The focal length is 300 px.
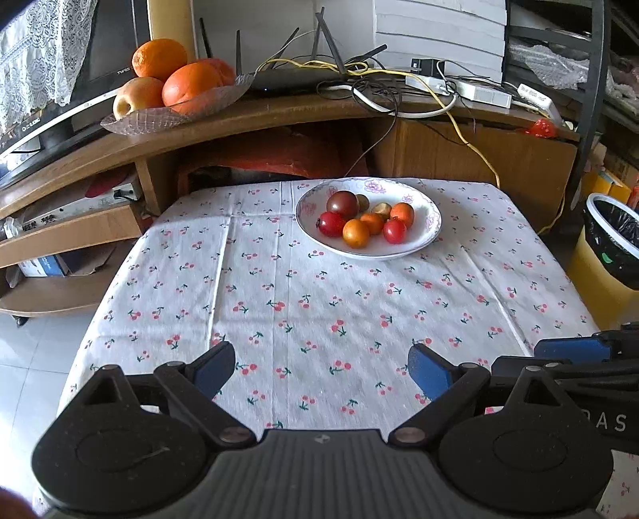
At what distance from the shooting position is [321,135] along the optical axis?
0.52m

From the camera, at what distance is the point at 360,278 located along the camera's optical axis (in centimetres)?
32.1

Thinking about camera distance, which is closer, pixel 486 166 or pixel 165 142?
pixel 165 142

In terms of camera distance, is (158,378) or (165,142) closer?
(158,378)

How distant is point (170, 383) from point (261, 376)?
0.547 ft

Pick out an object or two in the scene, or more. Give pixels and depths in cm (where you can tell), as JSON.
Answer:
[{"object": "lined bin", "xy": [615, 236]}, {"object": "cherry-print tablecloth", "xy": [312, 304], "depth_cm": 29.6}, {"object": "glass dish", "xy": [132, 124]}, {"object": "router", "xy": [296, 78], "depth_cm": 44.4}, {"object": "white floral plate", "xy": [423, 236]}]

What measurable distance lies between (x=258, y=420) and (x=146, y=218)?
1.167 ft

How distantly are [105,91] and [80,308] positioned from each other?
0.47m

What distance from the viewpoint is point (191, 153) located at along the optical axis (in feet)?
1.52

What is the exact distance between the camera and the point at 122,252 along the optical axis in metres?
0.59

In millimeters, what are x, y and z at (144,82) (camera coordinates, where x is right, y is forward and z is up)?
(-244, 292, 270)

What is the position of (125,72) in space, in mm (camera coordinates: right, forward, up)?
(-394, 394, 412)

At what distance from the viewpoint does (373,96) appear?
0.39 meters

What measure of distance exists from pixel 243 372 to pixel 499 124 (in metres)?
0.57

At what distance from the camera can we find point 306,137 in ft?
1.61

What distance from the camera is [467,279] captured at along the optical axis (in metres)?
0.31

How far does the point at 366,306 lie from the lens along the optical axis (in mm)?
292

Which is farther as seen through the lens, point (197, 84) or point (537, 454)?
point (197, 84)
